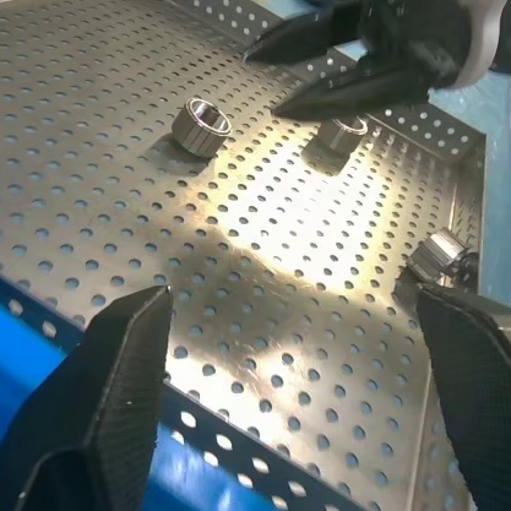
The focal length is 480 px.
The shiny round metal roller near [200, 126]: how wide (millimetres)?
34 mm
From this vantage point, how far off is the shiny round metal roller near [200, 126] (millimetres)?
308 mm
